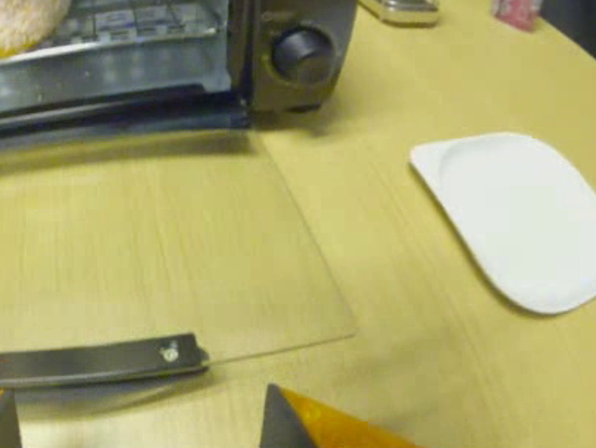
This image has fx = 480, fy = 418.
What's farther from the viewpoint: the white plate at (521, 221) or the spot at pixel (398, 3)?
(A) the spot at pixel (398, 3)
(B) the white plate at (521, 221)
(A)
Are the camera and the spot at pixel (86, 215) less than 0.1 m apart?
(A) No
(B) Yes
(A)
Next: depth of the spot at pixel (481, 37) minus depth of the spot at pixel (118, 435).
(A) 0.149 m
(B) 0.315 m
(B)
Of the spot at pixel (218, 98) and the black handle at (30, 364), which lies nearer to the camera?
(A) the black handle at (30, 364)
(B) the spot at pixel (218, 98)
(A)
What's the range from the camera to the spot at pixel (449, 438)?
(A) 0.210 m
(B) 0.133 m
(A)
Along the viewing direction, how far away is the spot at pixel (317, 395)?
(A) 0.349 m
(B) 0.214 m
(C) 0.926 m
(D) 0.569 m
(B)
